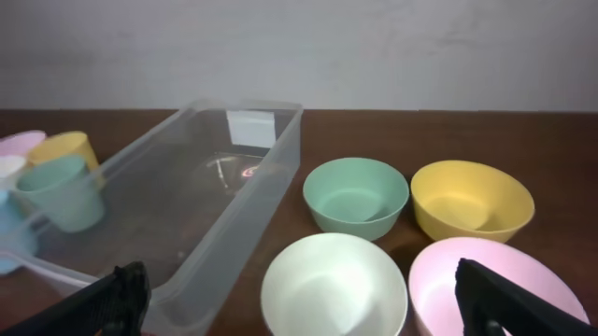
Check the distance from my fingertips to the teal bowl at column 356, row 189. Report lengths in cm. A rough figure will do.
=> Close to 33 cm.
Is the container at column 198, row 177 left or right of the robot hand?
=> I'd say left.
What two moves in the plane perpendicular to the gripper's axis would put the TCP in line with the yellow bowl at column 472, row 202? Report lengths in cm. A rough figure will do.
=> Move the gripper 22 cm to the right and 12 cm down.
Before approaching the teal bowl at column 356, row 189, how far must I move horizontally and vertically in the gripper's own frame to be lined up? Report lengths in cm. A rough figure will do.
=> To center the teal bowl at column 356, row 189 on the tool axis, the gripper moves 8 cm to the right and 13 cm down.
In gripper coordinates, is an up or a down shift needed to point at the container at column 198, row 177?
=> For pointing at the container at column 198, row 177, the required vertical shift in the gripper frame is down.
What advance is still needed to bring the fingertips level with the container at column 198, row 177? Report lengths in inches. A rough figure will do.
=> Approximately 14 in.
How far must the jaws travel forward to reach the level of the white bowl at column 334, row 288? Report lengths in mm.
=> 150 mm or so.
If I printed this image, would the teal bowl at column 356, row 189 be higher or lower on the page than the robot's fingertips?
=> In the image, the teal bowl at column 356, row 189 appears higher than the robot's fingertips.
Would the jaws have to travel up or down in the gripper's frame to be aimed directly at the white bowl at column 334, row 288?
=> In the tool frame, pointing straight at the white bowl at column 334, row 288 requires the gripper to move down.
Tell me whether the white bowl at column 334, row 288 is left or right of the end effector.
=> Pretty sure it's right.
